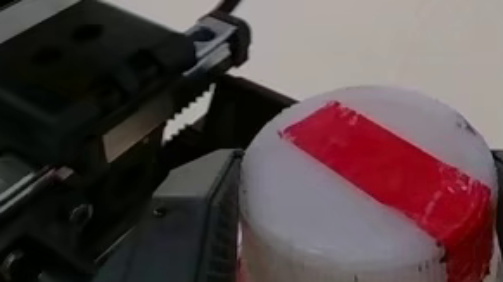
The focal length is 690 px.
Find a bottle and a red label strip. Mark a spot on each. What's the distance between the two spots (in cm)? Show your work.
Bottle: pixel (370, 262), depth ~ 8.6 cm
Red label strip: pixel (439, 198), depth ~ 9.1 cm
Difference in the image plane ~ 1.2 cm
Depth difference = 9.1 - 8.6 = 0.5 cm
Distance = sqrt(difference in the image plane**2 + depth difference**2) = sqrt(1.2**2 + 0.5**2) = 1.3 cm
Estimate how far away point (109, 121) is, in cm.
13.5
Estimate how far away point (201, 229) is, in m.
0.077
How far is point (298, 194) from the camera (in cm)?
9.5
